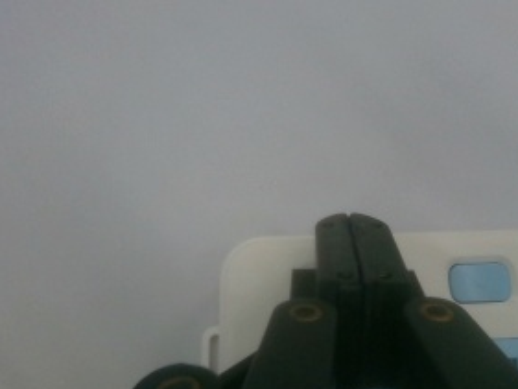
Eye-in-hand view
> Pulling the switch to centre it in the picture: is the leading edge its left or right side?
left
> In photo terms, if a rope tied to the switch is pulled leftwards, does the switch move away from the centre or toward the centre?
toward the centre
